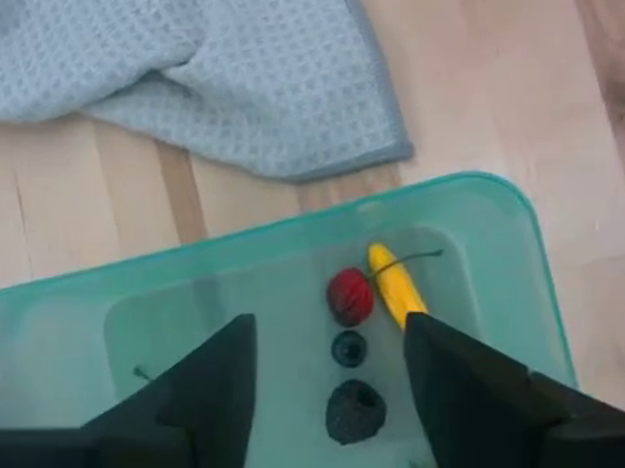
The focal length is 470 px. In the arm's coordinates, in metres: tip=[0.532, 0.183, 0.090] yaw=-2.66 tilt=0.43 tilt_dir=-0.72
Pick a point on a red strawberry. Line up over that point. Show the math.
Red strawberry: at (351, 294)
Going straight down, the gripper lands at: (346, 303)
Offset right in the picture ≈ 0.002 m
Offset up in the picture ≈ 0.004 m
Picture right, in the arm's axes = (cos(yaw), sin(yaw)) = (cos(-2.66), sin(-2.66)) = (-0.886, -0.463)
Picture up, in the arm's axes = (-sin(yaw), cos(yaw)) = (0.463, -0.886)
Move = offset right * picture right + offset up * picture up = 0.002 * (-0.886, -0.463) + 0.004 * (0.463, -0.886) = (0.000, -0.004) m
Goal = tip + move = (0.532, 0.183) + (0.000, -0.004) = (0.532, 0.179) m
Length of the move = sqrt(0.000^2 + (-0.004)^2) = 0.004 m
Lined up to begin with (within 0.02 m)? 0.004 < 0.02, so yes
